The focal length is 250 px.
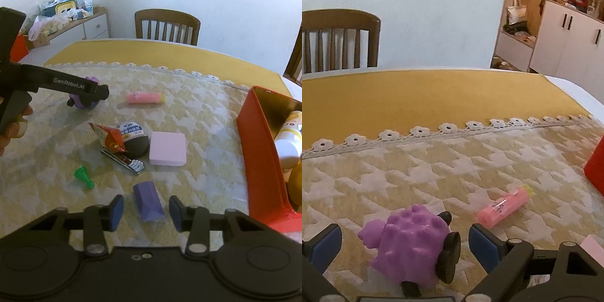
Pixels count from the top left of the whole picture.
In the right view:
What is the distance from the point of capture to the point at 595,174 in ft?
0.873

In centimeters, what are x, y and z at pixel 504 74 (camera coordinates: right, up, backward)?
(10.5, 14.8, -46.7)

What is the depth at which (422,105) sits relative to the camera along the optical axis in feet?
1.026

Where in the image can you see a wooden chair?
(325, 43)

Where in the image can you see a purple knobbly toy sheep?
(413, 248)

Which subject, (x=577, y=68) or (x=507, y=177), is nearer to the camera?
(x=507, y=177)

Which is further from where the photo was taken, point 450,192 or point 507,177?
point 507,177

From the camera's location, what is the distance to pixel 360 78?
1.125ft

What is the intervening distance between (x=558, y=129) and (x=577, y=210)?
0.496 feet

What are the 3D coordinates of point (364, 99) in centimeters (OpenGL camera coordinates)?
(-11.1, 6.8, -30.1)

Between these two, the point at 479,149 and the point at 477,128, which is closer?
the point at 479,149

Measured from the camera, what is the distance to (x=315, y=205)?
6.70 inches

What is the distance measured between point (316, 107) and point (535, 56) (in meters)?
2.550

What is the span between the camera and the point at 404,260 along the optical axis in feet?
0.393

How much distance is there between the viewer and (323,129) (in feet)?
0.794

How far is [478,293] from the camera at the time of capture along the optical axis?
60 millimetres

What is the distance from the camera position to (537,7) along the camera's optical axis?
2.423 meters

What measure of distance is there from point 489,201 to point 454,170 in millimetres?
45

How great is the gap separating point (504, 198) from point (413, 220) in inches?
3.68
